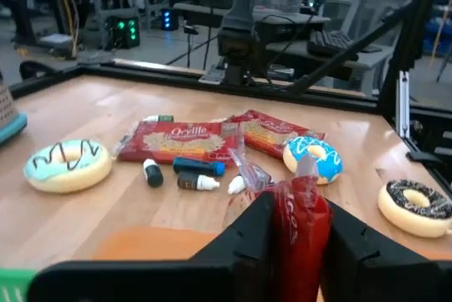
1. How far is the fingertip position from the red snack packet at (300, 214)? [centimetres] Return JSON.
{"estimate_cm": 3.0}
